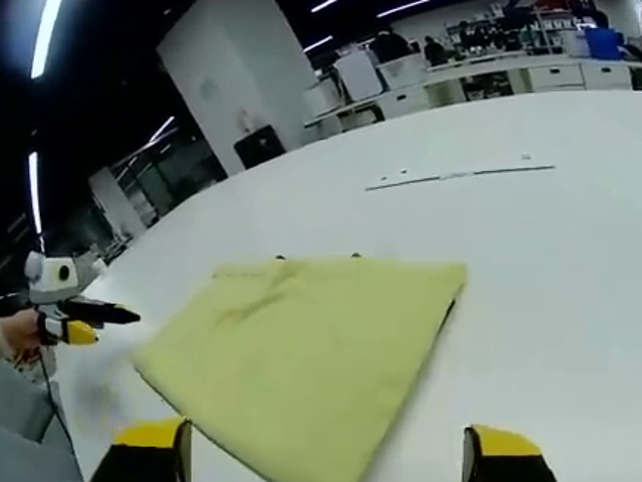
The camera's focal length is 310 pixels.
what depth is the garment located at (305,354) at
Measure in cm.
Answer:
23 cm
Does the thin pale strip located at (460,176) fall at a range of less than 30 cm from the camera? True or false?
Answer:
false
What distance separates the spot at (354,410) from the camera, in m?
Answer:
0.17 m
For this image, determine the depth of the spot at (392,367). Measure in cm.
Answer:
18 cm
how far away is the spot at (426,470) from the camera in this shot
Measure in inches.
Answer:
5 in
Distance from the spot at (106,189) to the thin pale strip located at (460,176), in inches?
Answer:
249 in
